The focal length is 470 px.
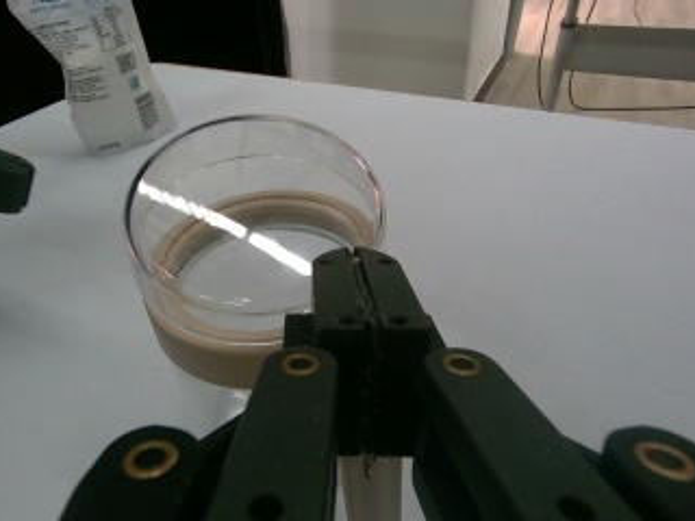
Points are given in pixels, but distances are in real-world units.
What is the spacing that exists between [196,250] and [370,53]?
1.809 m

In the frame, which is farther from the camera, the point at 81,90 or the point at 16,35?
the point at 16,35

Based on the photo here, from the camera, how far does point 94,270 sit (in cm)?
29.5

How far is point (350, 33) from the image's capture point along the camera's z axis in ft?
5.808

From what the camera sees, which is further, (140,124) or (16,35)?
(16,35)

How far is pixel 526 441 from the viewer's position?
2.23 inches

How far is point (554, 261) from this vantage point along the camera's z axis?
11.31 inches

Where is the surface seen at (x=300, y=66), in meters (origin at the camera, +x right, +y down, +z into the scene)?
(-0.195, -0.799, 1.925)

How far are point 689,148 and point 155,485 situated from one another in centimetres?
45.1

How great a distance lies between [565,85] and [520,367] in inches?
87.75

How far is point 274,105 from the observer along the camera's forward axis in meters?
0.490

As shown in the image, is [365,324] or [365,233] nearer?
[365,324]

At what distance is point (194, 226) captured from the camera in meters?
0.160

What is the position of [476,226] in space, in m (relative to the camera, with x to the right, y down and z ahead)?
(0.084, -0.022, 0.317)

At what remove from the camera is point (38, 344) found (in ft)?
0.817

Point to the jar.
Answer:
[253,255]

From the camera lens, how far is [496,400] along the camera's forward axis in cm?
6.4

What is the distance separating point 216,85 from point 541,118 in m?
0.352
